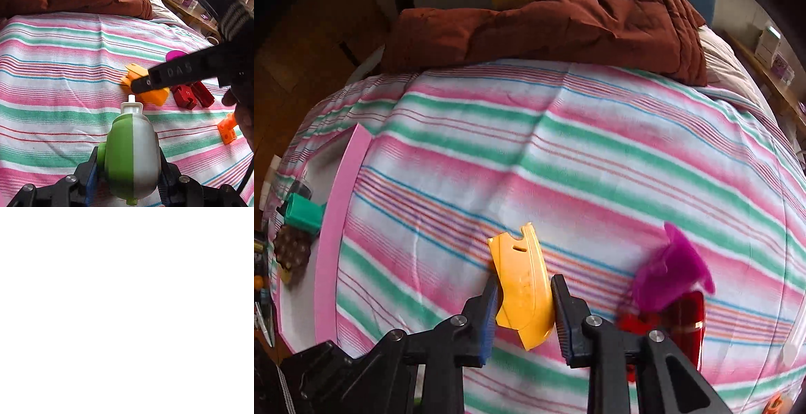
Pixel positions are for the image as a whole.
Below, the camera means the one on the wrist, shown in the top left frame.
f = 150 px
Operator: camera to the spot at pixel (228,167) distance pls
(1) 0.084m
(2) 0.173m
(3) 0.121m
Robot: 2
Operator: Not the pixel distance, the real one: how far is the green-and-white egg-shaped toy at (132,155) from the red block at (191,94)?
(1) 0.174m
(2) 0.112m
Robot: 1
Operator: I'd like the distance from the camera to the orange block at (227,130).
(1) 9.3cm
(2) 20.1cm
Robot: 2
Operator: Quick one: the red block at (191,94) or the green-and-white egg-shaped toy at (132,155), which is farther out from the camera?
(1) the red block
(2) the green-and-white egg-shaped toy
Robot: 1
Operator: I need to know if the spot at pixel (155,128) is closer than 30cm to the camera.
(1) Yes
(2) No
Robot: 1
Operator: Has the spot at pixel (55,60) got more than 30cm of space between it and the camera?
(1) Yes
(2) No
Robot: 2
